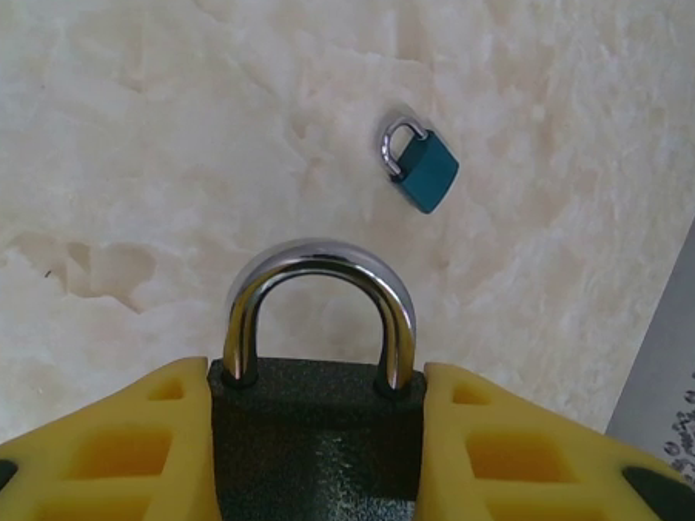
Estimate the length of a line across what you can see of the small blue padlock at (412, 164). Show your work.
Actual size ≈ 3.6 cm
Opposite edges: (394, 183), (438, 139)
Apparent size = √((438 − 394)² + (183 − 139)²) = 62 px
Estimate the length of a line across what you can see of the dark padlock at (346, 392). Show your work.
Actual size ≈ 2.9 cm
Opposite edges: (211, 392), (424, 392)
Apparent size = 424 − 211 = 213 px
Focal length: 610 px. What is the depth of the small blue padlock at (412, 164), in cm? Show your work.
Distance from the camera = focal length × actual size ÷ apparent size = 610 × 3.6 ÷ 62 = 35.4 cm
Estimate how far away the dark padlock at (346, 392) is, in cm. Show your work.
Distance from the camera = focal length × actual size ÷ apparent size = 610 × 2.9 ÷ 213 = 8.3 cm
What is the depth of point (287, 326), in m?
0.318
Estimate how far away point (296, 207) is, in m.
0.306
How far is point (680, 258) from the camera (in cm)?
71.3
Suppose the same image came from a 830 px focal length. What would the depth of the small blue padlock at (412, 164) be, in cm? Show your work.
Distance from the camera = focal length × actual size ÷ apparent size = 830 × 3.6 ÷ 62 = 48.2 cm
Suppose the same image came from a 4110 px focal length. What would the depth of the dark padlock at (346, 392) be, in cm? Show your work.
Distance from the camera = focal length × actual size ÷ apparent size = 4110 × 2.9 ÷ 213 = 56.0 cm
